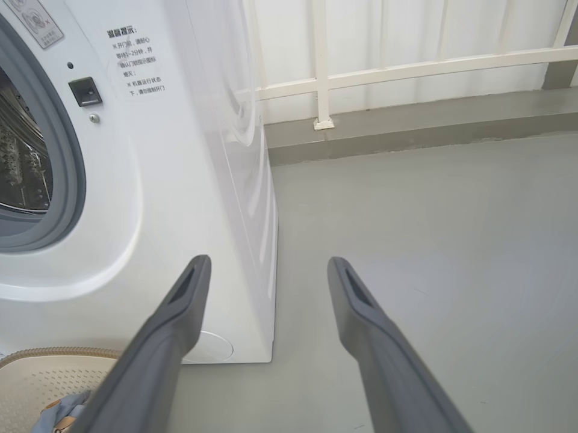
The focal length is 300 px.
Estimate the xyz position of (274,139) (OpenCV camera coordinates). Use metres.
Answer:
(-0.051, -0.266, 1.036)

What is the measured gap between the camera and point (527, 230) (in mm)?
671

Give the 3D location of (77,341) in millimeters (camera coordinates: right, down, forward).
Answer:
(-333, 198, 436)

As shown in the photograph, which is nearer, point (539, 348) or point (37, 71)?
point (37, 71)

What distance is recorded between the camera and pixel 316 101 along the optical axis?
1074 millimetres

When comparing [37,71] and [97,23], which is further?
[37,71]

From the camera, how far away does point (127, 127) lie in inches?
9.06

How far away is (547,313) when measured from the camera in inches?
20.36

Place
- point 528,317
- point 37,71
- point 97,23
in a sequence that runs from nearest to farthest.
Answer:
1. point 97,23
2. point 37,71
3. point 528,317

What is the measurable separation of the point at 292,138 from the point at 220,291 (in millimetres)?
775

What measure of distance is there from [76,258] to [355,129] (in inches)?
36.22

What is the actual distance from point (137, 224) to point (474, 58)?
109.2 centimetres

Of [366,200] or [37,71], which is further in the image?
[366,200]

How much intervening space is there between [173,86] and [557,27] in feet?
4.144

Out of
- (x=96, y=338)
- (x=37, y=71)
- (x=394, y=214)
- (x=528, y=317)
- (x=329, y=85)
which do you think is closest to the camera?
(x=37, y=71)

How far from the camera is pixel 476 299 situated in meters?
0.553

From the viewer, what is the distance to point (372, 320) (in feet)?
0.253

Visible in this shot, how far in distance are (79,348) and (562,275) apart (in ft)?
2.668

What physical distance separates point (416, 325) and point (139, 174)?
1.610 feet

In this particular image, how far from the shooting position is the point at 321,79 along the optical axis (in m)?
0.957

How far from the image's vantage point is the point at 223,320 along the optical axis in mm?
392

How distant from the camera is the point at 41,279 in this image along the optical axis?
0.372 metres

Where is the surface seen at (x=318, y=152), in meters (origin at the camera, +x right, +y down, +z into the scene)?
(0.097, -0.215, 1.021)
